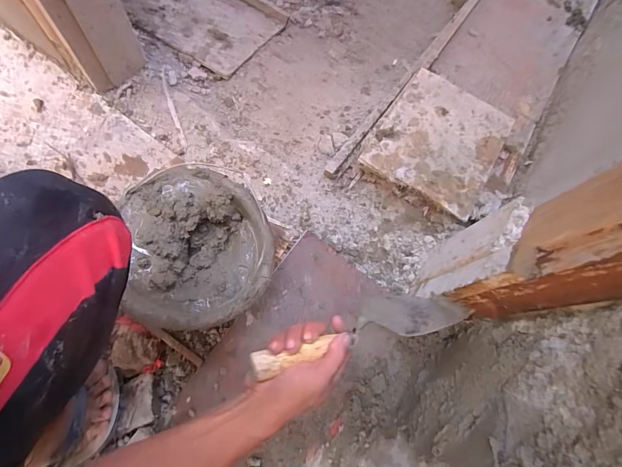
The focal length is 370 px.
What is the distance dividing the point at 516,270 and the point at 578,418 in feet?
0.465

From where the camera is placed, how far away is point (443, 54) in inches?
36.42

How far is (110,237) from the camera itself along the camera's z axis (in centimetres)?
31.4

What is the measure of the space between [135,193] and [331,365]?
0.404 meters

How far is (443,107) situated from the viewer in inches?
32.02

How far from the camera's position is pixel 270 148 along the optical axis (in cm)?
83.1

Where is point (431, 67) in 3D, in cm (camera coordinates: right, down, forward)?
(29.5, -40.9, 90.7)

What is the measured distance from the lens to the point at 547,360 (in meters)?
0.404

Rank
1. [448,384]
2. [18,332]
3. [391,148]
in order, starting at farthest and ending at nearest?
[391,148], [448,384], [18,332]

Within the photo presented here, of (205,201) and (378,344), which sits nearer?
(205,201)

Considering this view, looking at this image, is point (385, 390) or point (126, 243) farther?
point (385, 390)

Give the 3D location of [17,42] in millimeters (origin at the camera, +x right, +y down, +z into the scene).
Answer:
(-637, -416, 757)

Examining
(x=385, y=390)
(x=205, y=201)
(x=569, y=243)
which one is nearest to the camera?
(x=569, y=243)

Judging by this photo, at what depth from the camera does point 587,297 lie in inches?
14.20

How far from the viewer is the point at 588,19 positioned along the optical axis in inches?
41.83

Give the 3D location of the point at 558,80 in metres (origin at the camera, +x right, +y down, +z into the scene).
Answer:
(0.637, -0.396, 0.969)

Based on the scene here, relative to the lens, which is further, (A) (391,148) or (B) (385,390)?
(A) (391,148)

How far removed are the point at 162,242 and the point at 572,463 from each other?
0.528 meters

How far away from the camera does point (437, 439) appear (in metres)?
0.441

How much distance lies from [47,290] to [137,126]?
1.957 feet

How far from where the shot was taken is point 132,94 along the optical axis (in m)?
0.790

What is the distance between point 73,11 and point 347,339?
0.698 m

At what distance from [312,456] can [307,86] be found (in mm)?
811
